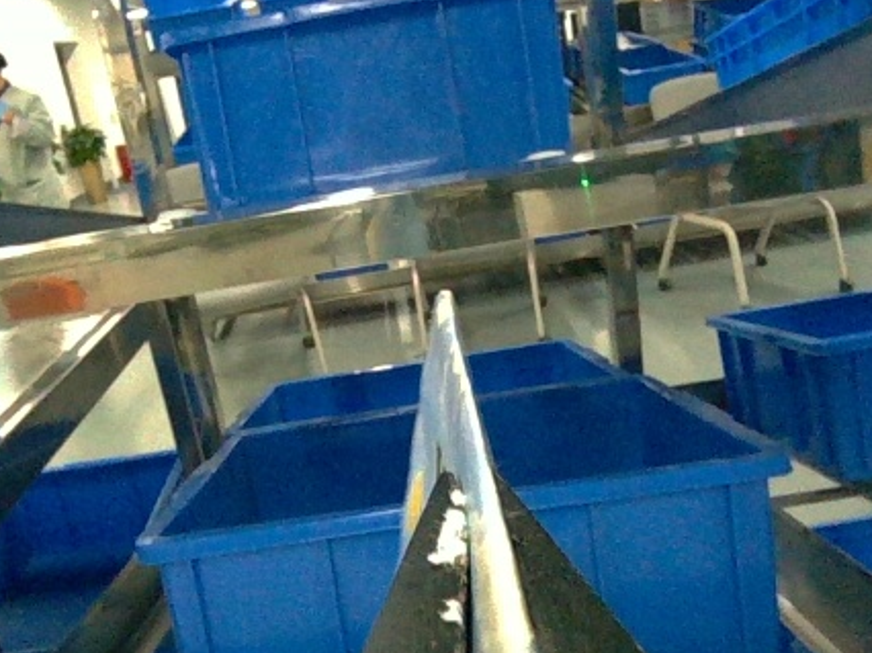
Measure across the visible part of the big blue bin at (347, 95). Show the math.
Physical span ≈ 32.7 cm
Opposite edges: (188, 123), (559, 60)
Span in the image = √((559 - 188)² + (123 - 60)²) = 376 px
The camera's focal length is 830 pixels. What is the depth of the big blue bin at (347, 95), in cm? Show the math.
Distance = focal length · physical span / span in the image = 830 · 32.7 / 376 = 72.2 cm
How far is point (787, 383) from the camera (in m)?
1.030
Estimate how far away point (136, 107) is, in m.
1.106
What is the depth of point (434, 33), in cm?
70.6
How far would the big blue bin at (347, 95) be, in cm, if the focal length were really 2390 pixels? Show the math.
Distance = focal length · physical span / span in the image = 2390 · 32.7 / 376 = 207.9 cm
